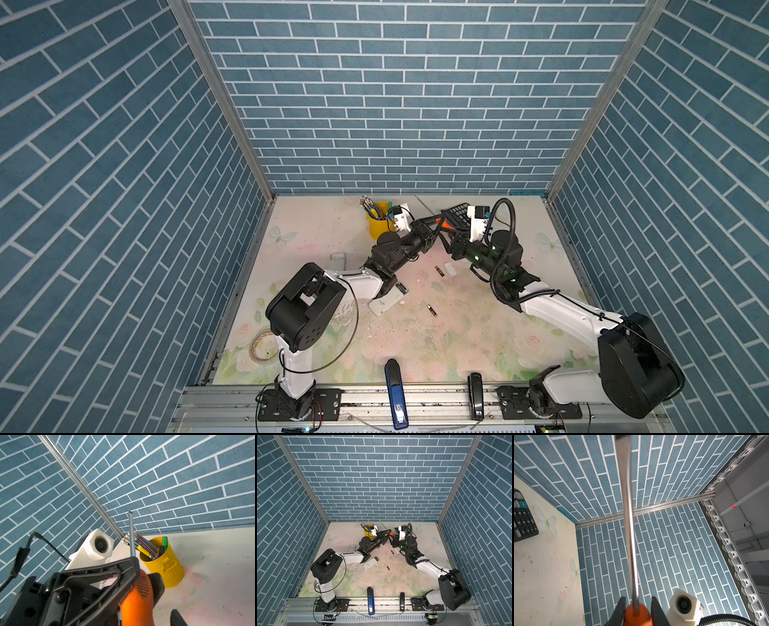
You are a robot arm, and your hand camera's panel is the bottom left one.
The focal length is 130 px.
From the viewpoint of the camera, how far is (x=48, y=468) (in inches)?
27.60

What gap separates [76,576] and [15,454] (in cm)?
74.6

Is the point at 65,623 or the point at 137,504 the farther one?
the point at 137,504

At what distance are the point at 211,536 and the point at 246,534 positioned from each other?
95 mm

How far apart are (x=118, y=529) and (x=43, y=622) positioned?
2.631ft

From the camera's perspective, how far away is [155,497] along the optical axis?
55.3 centimetres

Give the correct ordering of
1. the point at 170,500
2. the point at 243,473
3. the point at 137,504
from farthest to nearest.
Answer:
1. the point at 137,504
2. the point at 170,500
3. the point at 243,473

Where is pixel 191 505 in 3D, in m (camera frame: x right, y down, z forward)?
(0.238, -0.084, 0.475)

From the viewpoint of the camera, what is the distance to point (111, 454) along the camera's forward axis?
54.8cm

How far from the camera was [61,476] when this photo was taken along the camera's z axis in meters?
0.74

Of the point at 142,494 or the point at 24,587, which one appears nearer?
the point at 24,587

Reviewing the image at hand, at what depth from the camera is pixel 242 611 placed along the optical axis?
0.773 feet

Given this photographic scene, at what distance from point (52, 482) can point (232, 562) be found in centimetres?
79.9

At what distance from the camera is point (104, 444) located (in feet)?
1.77

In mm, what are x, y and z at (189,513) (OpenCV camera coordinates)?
(244, -62, 500)

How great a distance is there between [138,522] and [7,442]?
626mm

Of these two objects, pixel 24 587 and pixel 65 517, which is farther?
pixel 65 517

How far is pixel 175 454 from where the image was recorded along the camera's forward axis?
0.41 metres

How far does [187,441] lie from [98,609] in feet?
1.42

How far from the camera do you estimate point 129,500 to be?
65.9 cm

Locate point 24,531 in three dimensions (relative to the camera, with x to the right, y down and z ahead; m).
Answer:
(-0.433, 0.007, 0.622)

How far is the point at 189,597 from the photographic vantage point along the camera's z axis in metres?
0.32

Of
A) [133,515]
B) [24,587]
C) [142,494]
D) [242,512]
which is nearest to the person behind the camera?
[24,587]
